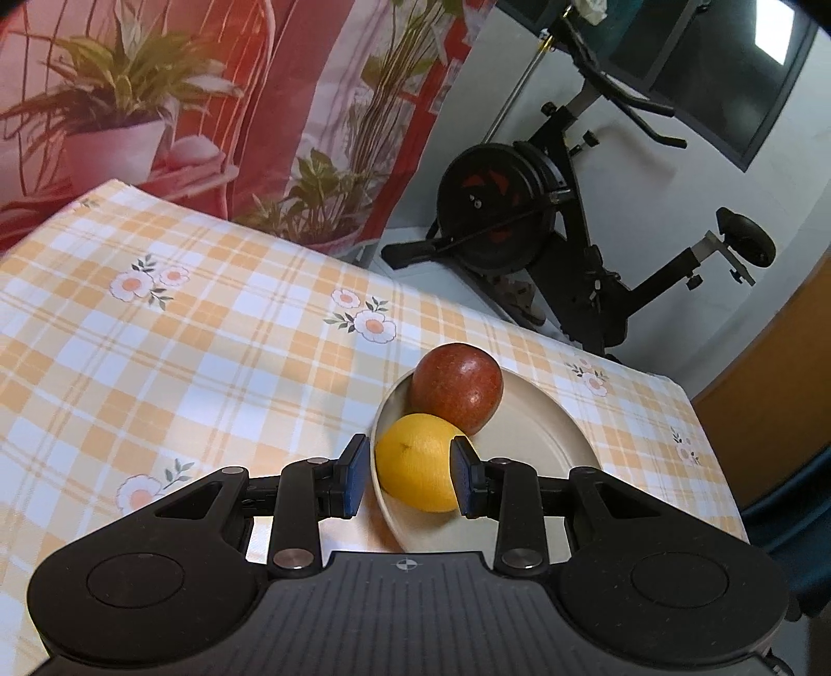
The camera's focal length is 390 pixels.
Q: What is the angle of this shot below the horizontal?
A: 38°
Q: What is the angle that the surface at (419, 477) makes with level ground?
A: 56°
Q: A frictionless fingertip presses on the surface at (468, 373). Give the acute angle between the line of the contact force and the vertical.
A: 29°
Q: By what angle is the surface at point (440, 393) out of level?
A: 51°
